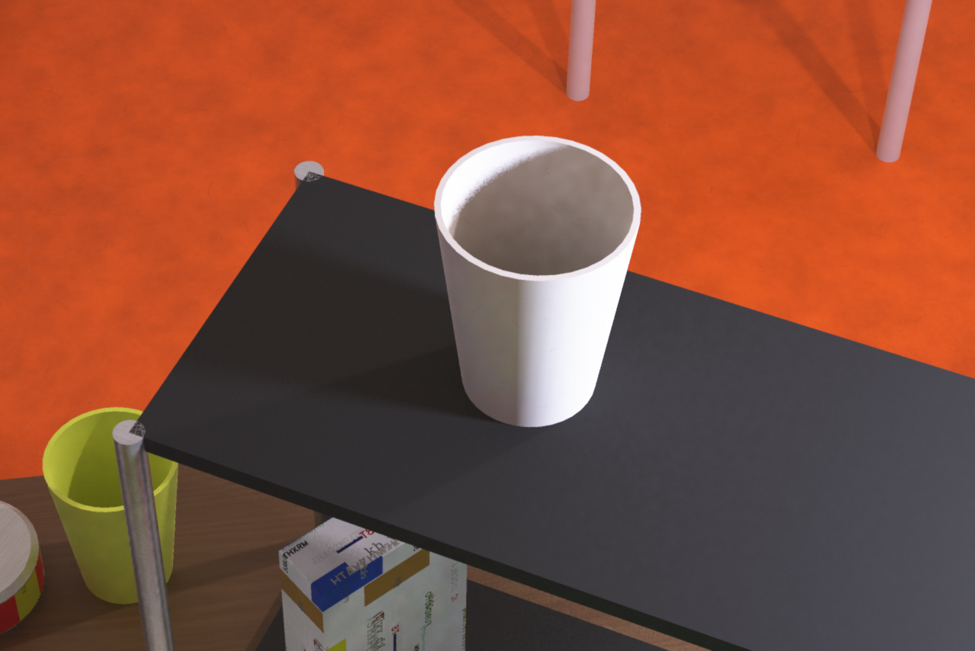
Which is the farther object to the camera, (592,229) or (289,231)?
(289,231)

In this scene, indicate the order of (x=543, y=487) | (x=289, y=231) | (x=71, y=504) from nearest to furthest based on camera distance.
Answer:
(x=543, y=487) → (x=289, y=231) → (x=71, y=504)

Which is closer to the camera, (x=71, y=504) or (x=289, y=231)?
(x=289, y=231)

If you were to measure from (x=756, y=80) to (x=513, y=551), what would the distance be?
1901 millimetres

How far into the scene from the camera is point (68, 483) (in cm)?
131.0

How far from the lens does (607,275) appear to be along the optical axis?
963 mm

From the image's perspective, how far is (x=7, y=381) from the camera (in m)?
2.464

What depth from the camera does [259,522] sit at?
4.515 ft

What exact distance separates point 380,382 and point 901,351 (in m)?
1.552

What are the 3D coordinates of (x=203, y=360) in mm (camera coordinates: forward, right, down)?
(1059, -131, 16)

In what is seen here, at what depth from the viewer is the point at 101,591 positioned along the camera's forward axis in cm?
132.7

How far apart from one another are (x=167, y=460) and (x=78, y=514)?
2.58 inches

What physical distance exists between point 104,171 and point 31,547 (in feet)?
4.643

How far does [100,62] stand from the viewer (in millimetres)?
2817

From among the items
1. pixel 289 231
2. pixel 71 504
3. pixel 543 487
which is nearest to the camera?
pixel 543 487

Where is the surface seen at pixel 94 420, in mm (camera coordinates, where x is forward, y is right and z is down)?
(1302, -223, 54)

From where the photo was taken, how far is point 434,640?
1.224 metres

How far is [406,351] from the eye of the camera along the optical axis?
106.6cm

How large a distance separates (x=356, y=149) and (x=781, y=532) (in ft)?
5.811

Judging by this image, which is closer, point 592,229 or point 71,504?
point 592,229

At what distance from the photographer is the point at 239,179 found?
2.682 m

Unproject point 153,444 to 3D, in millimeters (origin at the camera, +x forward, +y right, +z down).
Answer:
(1027, -149, 53)

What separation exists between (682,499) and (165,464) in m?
0.401
